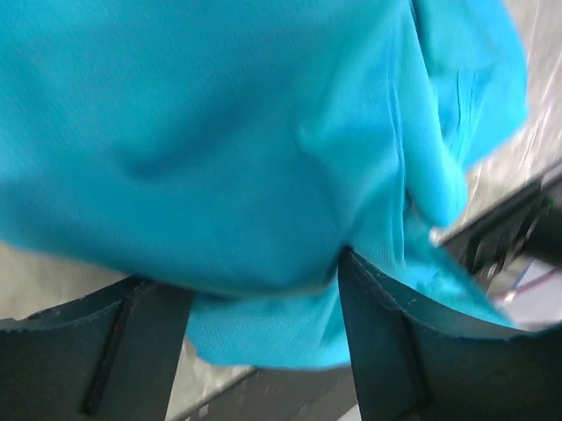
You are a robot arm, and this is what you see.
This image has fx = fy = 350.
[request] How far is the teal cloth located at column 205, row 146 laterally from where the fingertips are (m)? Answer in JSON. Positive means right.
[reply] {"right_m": -0.020}
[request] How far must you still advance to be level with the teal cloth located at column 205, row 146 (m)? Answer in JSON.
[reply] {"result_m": 0.012}
